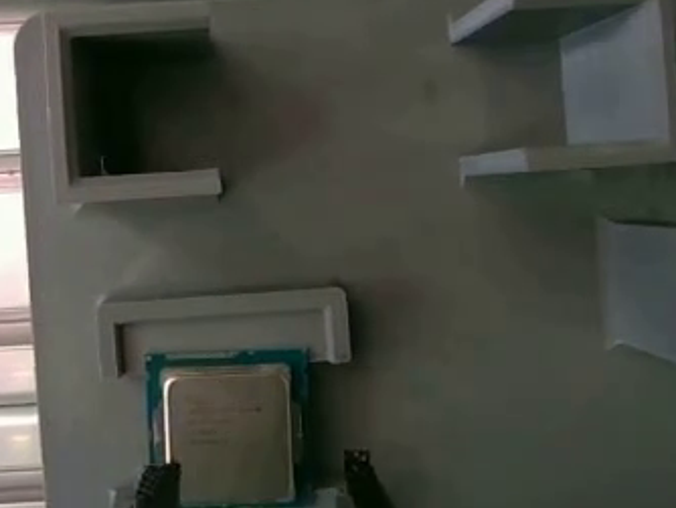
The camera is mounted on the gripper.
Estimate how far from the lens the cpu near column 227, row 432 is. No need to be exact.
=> 18 cm
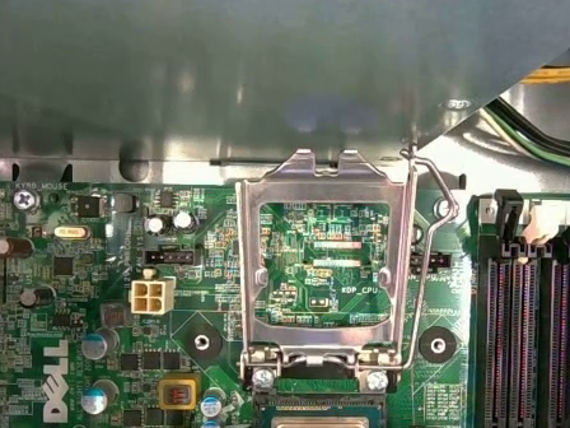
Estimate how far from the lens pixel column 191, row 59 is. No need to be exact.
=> 8 cm
